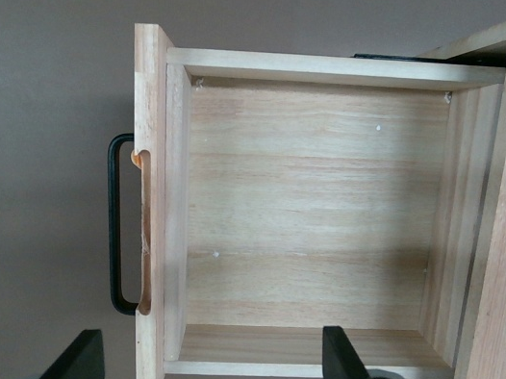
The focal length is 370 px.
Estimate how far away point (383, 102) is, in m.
0.370
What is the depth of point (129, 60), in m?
0.556
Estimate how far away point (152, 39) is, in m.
0.260
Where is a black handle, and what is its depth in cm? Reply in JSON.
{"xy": [127, 307], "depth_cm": 34.6}
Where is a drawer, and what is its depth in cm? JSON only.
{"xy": [319, 190], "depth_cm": 38.6}
